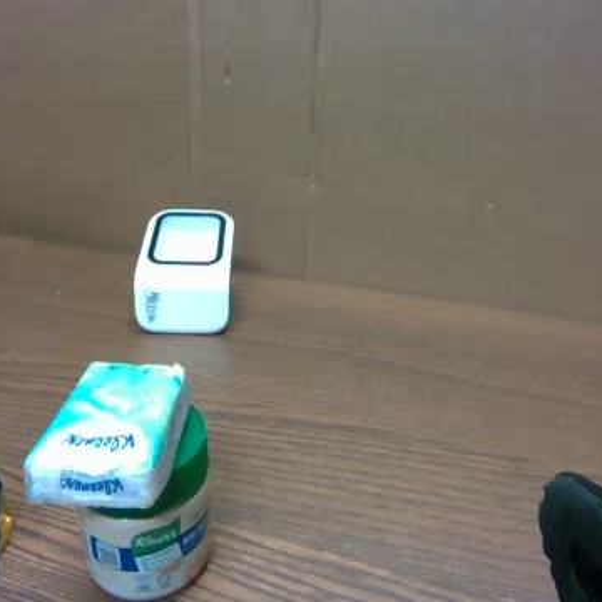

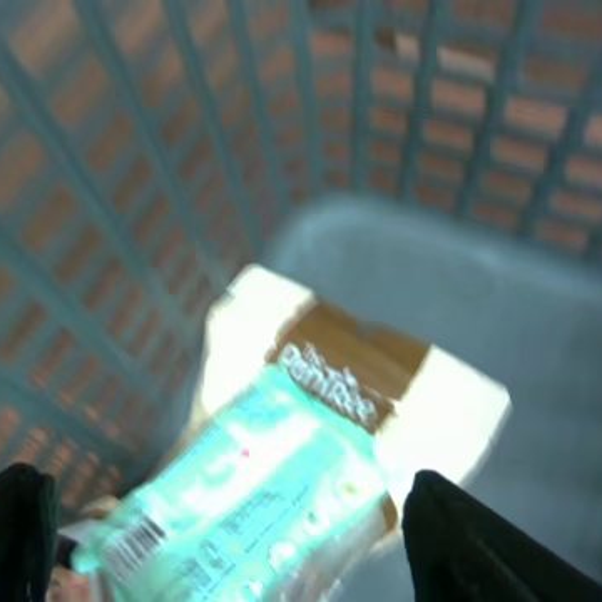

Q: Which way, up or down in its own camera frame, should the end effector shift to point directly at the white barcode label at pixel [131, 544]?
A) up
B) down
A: B
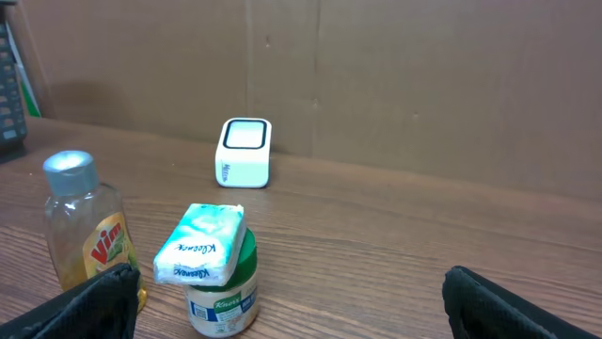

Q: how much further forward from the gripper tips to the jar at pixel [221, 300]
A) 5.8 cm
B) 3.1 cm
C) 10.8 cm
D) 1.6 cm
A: C
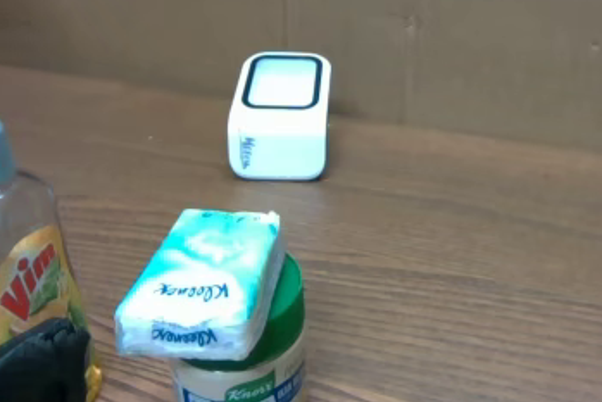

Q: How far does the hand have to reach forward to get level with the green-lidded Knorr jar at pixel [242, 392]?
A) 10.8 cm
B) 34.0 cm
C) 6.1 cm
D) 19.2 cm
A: A
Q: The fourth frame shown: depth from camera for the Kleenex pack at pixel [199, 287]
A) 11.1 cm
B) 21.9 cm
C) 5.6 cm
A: B
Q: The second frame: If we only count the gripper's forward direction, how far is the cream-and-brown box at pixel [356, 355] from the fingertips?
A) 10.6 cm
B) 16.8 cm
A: B
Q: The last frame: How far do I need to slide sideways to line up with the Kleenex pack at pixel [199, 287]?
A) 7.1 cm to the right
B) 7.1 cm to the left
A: B
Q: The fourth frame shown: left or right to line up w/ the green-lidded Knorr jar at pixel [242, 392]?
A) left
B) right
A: A
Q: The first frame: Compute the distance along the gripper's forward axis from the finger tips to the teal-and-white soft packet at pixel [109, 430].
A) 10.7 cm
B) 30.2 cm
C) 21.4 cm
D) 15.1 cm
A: A
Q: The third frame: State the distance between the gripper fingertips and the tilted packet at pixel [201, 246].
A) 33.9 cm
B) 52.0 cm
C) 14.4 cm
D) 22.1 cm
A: C
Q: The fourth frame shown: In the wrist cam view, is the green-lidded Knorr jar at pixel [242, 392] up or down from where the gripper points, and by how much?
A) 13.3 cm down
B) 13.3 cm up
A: A
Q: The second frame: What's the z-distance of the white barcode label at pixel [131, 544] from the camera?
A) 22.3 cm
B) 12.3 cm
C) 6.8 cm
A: A
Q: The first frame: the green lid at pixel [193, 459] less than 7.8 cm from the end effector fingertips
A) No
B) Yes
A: A
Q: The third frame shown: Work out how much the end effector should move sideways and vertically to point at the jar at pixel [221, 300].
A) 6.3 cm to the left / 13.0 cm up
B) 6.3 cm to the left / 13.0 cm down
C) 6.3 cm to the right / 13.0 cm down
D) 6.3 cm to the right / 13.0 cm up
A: B
